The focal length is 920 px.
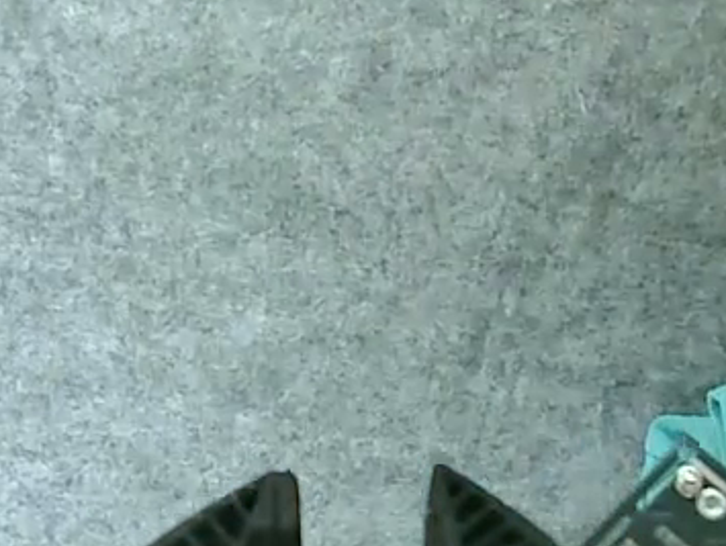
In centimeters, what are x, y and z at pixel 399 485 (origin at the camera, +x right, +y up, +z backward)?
(1.1, -6.3, -26.8)

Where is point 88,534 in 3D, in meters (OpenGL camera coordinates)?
(-0.084, -0.080, -0.277)

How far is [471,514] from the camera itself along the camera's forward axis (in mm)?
121

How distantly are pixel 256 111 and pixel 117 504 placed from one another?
126 millimetres

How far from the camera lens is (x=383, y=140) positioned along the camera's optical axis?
0.274 m

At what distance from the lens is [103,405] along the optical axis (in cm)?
27.8

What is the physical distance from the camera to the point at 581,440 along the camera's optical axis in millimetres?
264

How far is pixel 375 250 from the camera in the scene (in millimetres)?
273

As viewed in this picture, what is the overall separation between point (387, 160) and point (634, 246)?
0.246 feet

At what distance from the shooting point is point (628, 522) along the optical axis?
0.141 m

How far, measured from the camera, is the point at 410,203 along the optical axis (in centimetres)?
27.2

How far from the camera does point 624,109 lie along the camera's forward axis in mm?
268

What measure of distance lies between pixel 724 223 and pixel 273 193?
12.9cm

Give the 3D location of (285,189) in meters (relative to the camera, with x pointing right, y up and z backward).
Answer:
(-0.023, 0.025, -0.276)

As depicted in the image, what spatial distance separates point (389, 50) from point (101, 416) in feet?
0.456

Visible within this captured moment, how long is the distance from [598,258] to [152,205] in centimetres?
13.2

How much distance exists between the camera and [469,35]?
0.273 metres
